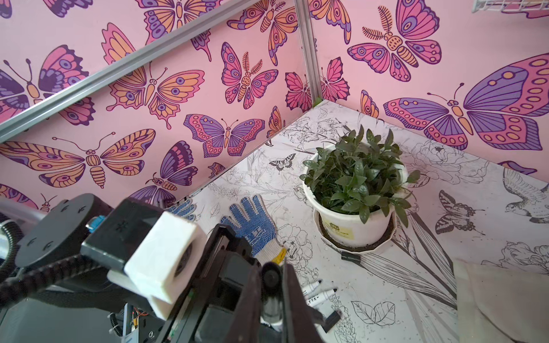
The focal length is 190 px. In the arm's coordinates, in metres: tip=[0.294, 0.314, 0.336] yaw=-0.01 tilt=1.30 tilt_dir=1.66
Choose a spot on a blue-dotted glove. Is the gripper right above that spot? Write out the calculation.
Blue-dotted glove: at (256, 227)
Spot straight below the gripper: (267, 277)
Offset right in the picture ≈ -0.142 m
Offset up in the picture ≈ 0.228 m
Picture right, in the arm's axes = (cos(yaw), sin(yaw)) = (cos(-0.01), sin(-0.01)) = (1.000, -0.010)
Picture up, in the arm's axes = (-sin(yaw), cos(yaw)) = (0.010, 1.000)
Move = offset right * picture right + offset up * picture up = -0.142 * (1.000, -0.010) + 0.228 * (0.010, 1.000) = (-0.140, 0.229) m
Goal = tip + move = (0.294, 0.314) + (-0.140, 0.229) = (0.154, 0.543) m
Distance to move = sqrt((-0.140)^2 + 0.229^2) = 0.268 m
Lined up (within 0.02 m)? 0.268 >= 0.02, so no
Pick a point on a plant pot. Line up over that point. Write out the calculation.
Plant pot: at (353, 233)
Spot straight below the gripper: (267, 277)
Offset right in the picture ≈ 0.073 m
Offset up in the picture ≈ 0.140 m
Picture right, in the arm's axes = (cos(yaw), sin(yaw)) = (cos(-0.01), sin(-0.01)) = (1.000, -0.010)
Picture up, in the arm's axes = (-sin(yaw), cos(yaw)) = (0.010, 1.000)
Move = offset right * picture right + offset up * picture up = 0.073 * (1.000, -0.010) + 0.140 * (0.010, 1.000) = (0.074, 0.139) m
Goal = tip + move = (0.294, 0.314) + (0.074, 0.139) = (0.368, 0.453) m
Distance to move = sqrt(0.074^2 + 0.139^2) = 0.157 m
Lined up before moving (within 0.02 m)? 0.157 >= 0.02, so no
